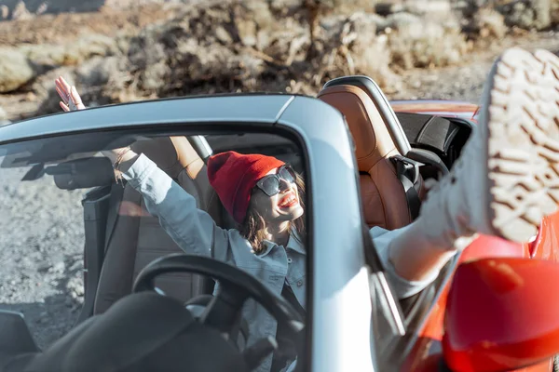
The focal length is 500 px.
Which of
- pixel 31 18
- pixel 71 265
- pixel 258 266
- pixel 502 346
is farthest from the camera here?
pixel 31 18

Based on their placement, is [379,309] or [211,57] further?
[211,57]

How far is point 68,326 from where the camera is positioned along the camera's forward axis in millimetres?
1257

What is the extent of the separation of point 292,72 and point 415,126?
6245mm

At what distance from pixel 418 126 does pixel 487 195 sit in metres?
1.59

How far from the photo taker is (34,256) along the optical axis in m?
1.62

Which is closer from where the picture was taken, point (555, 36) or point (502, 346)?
point (502, 346)

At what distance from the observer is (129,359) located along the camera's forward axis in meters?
1.04

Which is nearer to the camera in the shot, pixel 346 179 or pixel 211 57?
pixel 346 179

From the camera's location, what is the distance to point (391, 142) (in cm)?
196

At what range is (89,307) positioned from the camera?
4.83ft

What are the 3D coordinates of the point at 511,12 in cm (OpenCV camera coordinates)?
(556, -416, 1207)

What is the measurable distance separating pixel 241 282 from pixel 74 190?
37.7 inches

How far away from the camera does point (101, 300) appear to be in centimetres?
144

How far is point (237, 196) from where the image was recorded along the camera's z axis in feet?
5.08

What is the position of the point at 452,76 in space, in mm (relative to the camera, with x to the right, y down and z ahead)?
(3058, -1937, 8930)

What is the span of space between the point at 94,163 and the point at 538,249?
1.44m

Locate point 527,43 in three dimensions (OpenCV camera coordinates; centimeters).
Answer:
(507, -292, 1030)

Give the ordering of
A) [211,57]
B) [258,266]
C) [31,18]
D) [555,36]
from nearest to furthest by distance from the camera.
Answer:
[258,266], [211,57], [555,36], [31,18]

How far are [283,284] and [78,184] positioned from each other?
0.82 meters

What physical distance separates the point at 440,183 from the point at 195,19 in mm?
10520

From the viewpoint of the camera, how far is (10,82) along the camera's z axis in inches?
488

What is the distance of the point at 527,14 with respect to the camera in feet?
37.7
